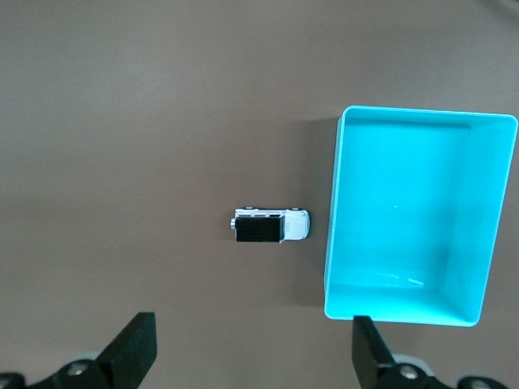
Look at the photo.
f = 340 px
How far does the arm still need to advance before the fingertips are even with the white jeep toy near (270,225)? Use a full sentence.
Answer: Counting only the direction the gripper points, the white jeep toy near (270,225) is ahead of the jaw tips by 37.9cm.
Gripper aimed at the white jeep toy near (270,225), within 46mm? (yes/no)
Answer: Yes.
